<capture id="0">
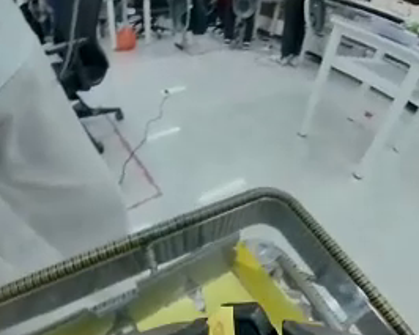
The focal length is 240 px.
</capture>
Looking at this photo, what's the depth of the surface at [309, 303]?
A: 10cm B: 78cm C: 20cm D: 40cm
C
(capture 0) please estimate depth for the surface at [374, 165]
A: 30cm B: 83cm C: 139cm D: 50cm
C
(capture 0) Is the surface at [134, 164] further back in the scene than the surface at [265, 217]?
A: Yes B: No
A
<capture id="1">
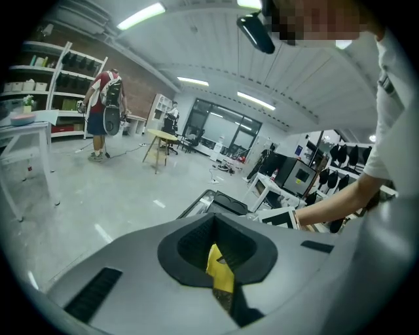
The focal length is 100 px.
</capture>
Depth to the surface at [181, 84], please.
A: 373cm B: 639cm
A
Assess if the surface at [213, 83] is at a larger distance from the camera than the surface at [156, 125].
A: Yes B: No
B
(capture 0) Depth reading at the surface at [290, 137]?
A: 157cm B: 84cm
A
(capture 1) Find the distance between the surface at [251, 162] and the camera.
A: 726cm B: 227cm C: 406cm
C
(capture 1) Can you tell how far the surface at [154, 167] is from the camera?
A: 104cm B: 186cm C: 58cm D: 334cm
B
